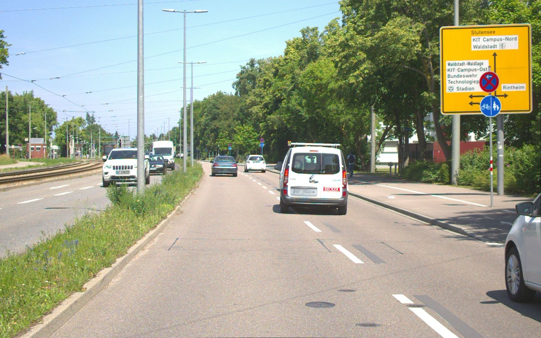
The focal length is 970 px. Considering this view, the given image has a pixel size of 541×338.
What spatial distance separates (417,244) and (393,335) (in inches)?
344

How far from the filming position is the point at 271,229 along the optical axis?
1876 cm

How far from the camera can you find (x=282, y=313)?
896 centimetres

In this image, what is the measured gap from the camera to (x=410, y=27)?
4398cm

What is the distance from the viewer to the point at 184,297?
10052 millimetres

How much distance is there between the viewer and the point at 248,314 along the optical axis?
893 cm

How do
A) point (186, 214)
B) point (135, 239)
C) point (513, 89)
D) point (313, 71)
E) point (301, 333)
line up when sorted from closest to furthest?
point (301, 333) < point (135, 239) < point (186, 214) < point (513, 89) < point (313, 71)

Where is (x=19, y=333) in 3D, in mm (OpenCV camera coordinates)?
(-1834, 1230, 7107)

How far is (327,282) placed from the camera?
11.2m

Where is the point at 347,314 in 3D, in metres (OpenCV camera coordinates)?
(0.73, 1.38, 9.01)

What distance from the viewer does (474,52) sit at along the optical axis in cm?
3252

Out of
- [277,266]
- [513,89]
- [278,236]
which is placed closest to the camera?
[277,266]

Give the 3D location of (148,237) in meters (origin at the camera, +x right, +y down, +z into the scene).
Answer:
(-1.94, 1.14, 15.57)

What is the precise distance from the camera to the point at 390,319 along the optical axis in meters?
8.82

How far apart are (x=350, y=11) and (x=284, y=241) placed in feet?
121

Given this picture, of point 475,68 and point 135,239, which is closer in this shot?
point 135,239

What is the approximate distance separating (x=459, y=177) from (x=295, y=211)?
801 inches

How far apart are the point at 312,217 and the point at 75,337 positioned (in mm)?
15738

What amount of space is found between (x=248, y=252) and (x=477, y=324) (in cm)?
624

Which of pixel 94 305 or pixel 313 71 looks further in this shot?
pixel 313 71

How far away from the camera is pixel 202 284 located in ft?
36.1

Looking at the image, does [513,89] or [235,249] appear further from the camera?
[513,89]

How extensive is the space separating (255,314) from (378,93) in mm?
42442
